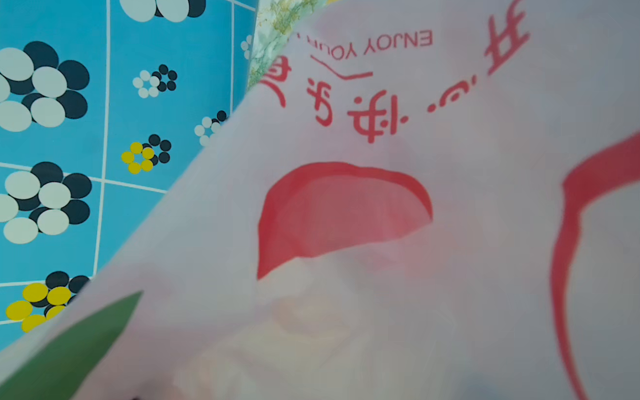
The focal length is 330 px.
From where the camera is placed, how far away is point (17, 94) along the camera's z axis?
15.35 inches

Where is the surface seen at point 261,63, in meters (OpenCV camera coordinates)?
(-0.082, -0.181, 0.461)

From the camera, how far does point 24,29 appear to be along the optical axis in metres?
0.382

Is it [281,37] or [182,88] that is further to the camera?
[182,88]

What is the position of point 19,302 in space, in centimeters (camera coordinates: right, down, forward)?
(-42.3, 13.5, 43.8)

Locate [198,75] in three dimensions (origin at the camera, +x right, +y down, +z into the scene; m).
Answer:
(-0.198, -0.190, 0.524)

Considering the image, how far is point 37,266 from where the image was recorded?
1.450 feet

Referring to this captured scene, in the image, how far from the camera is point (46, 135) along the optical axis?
0.416m

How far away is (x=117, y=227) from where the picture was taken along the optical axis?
1.628ft

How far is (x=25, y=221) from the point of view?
0.422 metres

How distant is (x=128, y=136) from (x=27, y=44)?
147 mm

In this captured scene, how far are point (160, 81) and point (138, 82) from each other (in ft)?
0.102

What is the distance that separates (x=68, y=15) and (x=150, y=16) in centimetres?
10.0

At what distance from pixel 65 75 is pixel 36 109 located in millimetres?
54

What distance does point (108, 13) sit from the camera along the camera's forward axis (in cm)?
43.0

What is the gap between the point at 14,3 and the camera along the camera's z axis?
1.220 feet

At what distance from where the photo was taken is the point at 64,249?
0.459m

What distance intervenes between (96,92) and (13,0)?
11.8 cm

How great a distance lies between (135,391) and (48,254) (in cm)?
49.3
